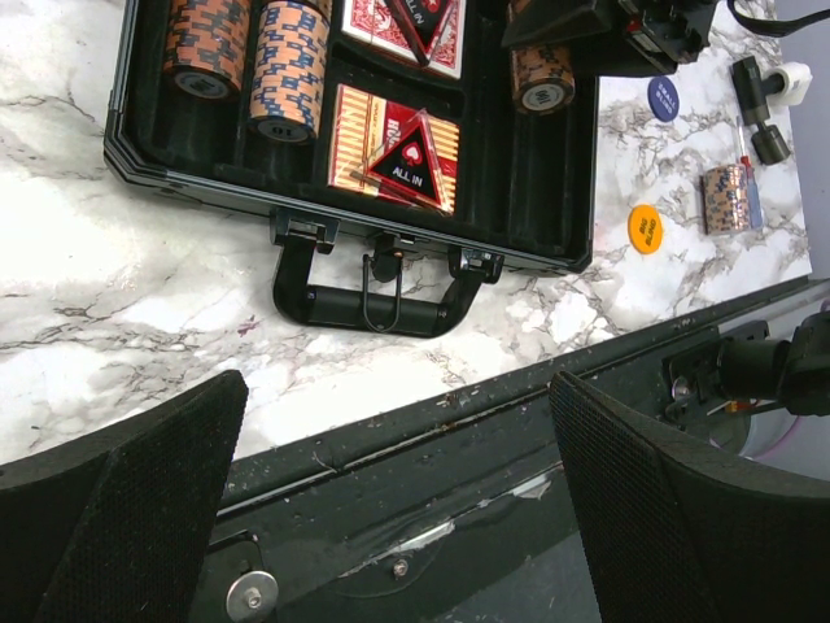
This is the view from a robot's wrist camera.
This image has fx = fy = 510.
Is the yellow token left or right of the robot hand?
1: left
2: right

2

fingertips to the handle under 8 centimeters?
1: Yes
2: No

2

How far must you still advance to be level with the yellow token?
1: 31.1 centimeters
2: 6.9 centimeters
3: 14.6 centimeters
4: 66.2 centimeters

1

